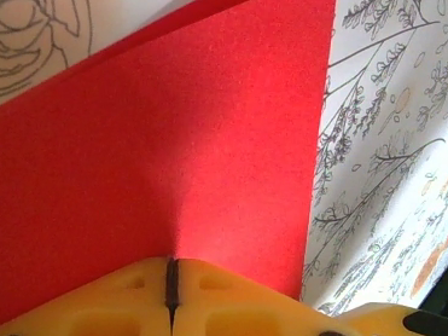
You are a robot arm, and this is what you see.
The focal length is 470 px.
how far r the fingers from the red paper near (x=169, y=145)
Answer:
3.3 centimeters
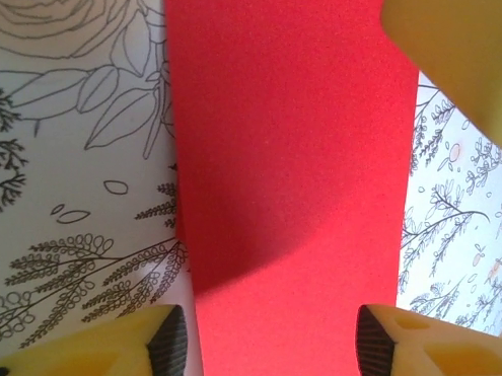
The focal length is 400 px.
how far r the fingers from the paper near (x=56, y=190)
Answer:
5.6 centimeters
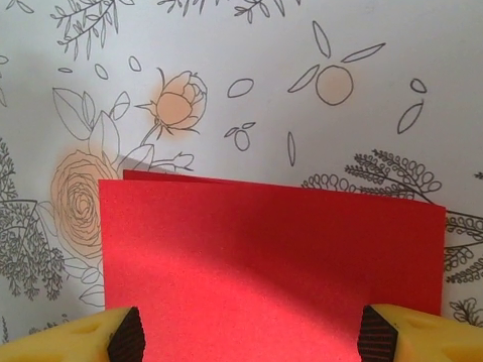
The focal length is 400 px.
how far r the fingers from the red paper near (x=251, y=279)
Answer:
1.4 centimeters
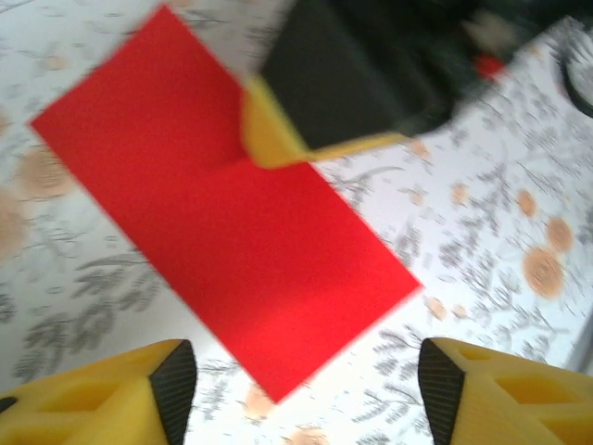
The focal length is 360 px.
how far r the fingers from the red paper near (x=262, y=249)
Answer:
10.8 centimeters
